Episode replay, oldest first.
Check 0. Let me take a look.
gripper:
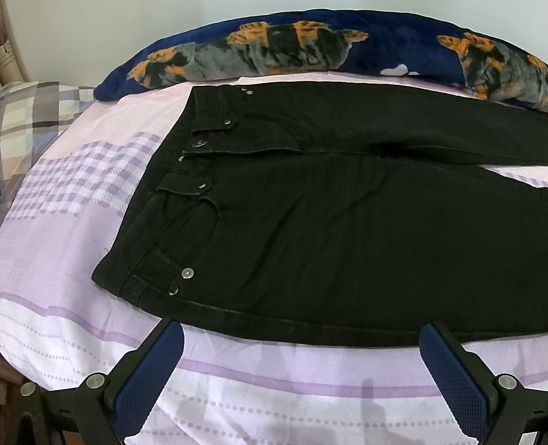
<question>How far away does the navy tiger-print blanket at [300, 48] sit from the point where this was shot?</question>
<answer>0.414 meters</answer>
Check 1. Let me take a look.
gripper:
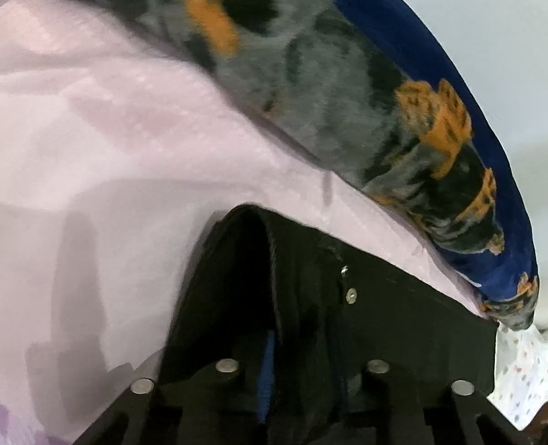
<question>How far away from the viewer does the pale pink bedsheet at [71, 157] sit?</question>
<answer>0.090 meters</answer>
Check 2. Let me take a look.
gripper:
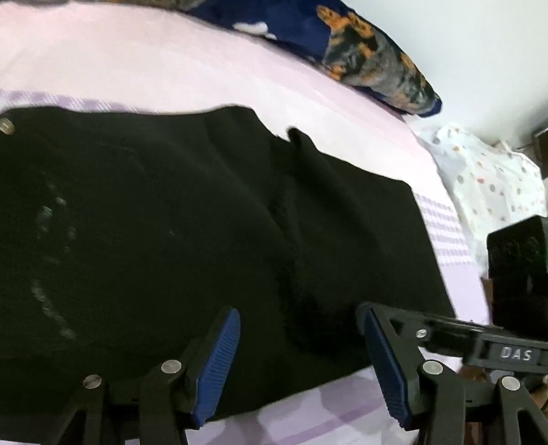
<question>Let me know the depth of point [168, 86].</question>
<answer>0.238 meters</answer>
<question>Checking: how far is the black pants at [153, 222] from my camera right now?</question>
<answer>0.166 meters</answer>
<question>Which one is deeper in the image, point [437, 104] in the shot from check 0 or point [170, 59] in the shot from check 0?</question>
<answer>point [170, 59] in the shot from check 0</answer>
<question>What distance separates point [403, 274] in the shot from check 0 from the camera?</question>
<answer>0.200 meters</answer>
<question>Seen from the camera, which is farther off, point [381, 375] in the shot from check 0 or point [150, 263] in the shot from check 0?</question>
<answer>point [150, 263] in the shot from check 0</answer>
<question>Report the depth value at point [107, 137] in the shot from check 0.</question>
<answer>0.381 meters</answer>
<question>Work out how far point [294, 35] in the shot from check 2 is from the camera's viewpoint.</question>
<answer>0.376 meters</answer>
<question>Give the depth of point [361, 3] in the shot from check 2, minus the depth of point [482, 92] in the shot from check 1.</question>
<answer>0.207 meters</answer>
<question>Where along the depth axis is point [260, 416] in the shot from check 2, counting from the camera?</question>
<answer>0.144 meters</answer>
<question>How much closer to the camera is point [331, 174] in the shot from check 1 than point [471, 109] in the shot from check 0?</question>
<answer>0.184 meters</answer>
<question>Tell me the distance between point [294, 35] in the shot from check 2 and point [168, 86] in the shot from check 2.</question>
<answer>0.252 meters</answer>
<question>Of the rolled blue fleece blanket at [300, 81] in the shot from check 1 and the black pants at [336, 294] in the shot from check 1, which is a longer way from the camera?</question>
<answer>the black pants</answer>
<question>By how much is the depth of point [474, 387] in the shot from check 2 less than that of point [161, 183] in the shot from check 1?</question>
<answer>0.057 meters</answer>
